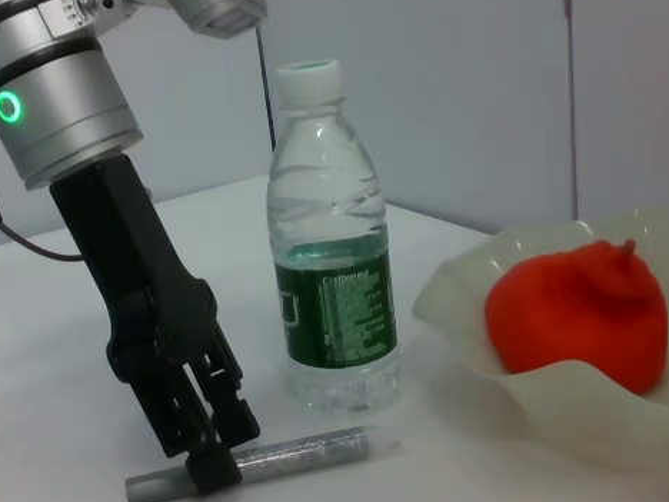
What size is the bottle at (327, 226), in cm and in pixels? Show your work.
Physical span: about 17.3 cm
Opposite edges: (313, 61), (343, 409)
Apparent span = sqrt((343 - 313)^2 + (409 - 61)^2) = 349 px
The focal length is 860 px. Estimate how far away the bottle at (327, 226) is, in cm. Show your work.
Distance from the camera = focal length * physical span / apparent span = 860 * 17.3 / 349 = 42.6 cm
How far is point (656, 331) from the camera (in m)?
0.413
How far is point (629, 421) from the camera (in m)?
0.337
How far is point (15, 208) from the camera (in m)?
0.837
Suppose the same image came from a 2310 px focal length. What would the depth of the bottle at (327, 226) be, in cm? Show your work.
Distance from the camera = focal length * physical span / apparent span = 2310 * 17.3 / 349 = 114.5 cm
